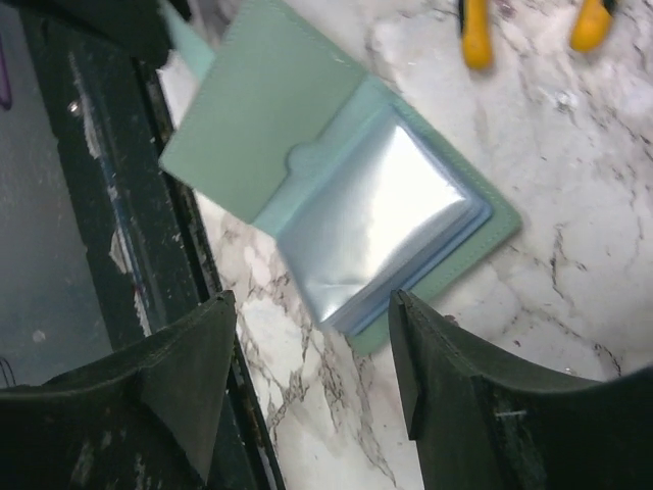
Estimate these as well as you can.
viewer distance to point (636, 87)	14.4 cm
viewer distance to point (328, 344)	22.7 cm
viewer distance to point (480, 81)	17.1 cm
viewer distance to point (98, 404)	6.3 cm
